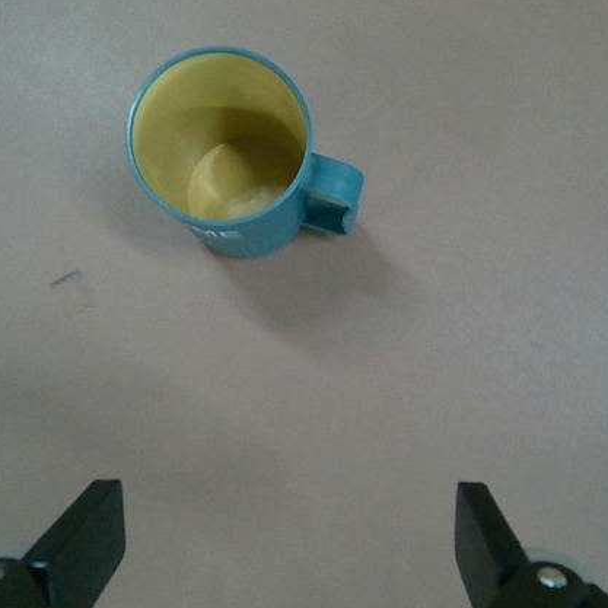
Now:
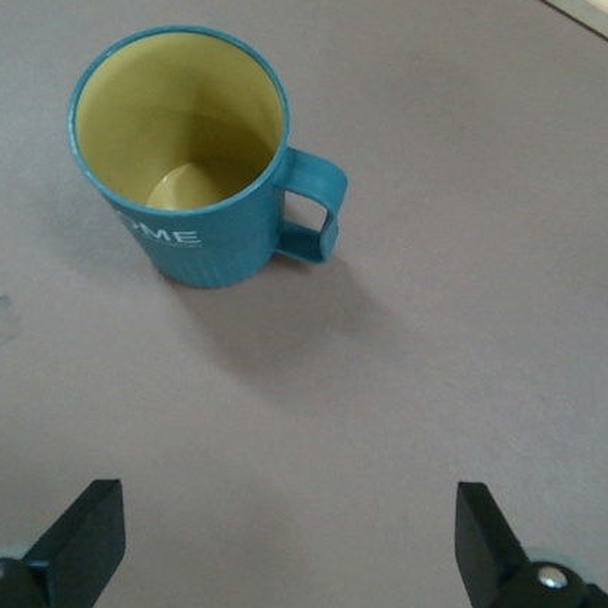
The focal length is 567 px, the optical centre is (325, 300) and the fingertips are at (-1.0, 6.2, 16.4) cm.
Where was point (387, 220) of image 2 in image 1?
[402, 189]
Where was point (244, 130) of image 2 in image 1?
[271, 119]
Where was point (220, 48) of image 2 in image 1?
[249, 65]
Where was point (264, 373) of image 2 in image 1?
[297, 330]
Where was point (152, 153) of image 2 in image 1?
[191, 145]
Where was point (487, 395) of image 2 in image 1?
[488, 343]
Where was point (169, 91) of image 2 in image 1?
[205, 95]
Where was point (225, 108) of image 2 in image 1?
[254, 103]
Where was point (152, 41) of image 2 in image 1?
[189, 62]
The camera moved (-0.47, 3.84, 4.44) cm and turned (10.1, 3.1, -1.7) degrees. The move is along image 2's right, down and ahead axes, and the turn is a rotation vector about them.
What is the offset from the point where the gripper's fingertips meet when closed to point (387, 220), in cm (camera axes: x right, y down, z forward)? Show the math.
In image 1: (402, 189)
Lens distortion: small
Corrected for the turn = (402, 189) rotated by (-10.1, -3.1, 1.7) degrees = (371, 293)
Disparity in y = 293 - 220 = 73 px
Pixels from centre = 293 - 300 = -7 px
Depth = (focal length * move down - pixels from centre * move ahead) / disparity = (567 * 3.84 - (-7) * 4.44) / 73 = (2177.28 - (-31.08)) / 73 = 2208.36 / 73 = 30.3 cm
Right of the camera = (x - centre x) * depth / focal length = (387 - 325) * 30.3 / 567 = 3.3 cm
Down from the camera = (y - centre y) * depth / focal length = (220 - 300) * 30.3 / 567 = -4.3 cm
From the fingertips = (right, down, depth) - fingertips = (3.3, -4.3, 30.3) - (-1.0, 6.2, 16.4) = (4.3, -10.5, 13.9) cm
If I closed now, would that point be between the fingertips? no
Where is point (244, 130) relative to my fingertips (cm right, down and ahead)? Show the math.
In image 1: (271, 119)
Lens distortion: small
Corrected for the turn = (271, 119) rotated by (-10.1, -3.1, 1.7) degrees = (246, 222)
Disparity in y = 222 - 130 = 92 px
Pixels from centre = 222 - 300 = -78 px
Depth = (focal length * move down - pixels from centre * move ahead) / disparity = (567 * 3.84 - (-78) * 4.44) / 92 = (2177.28 - (-346.32)) / 92 = 2523.6 / 92 = 27.4 cm
Right of the camera = (x - centre x) * depth / focal length = (244 - 325) * 27.4 / 567 = -3.9 cm
Down from the camera = (y - centre y) * depth / focal length = (130 - 300) * 27.4 / 567 = -8.2 cm
From the fingertips = (right, down, depth) - fingertips = (-3.9, -8.2, 27.4) - (-1.0, 6.2, 16.4) = (-2.9, -14.4, 11.0) cm
If I closed now, would that point be between the fingertips? no
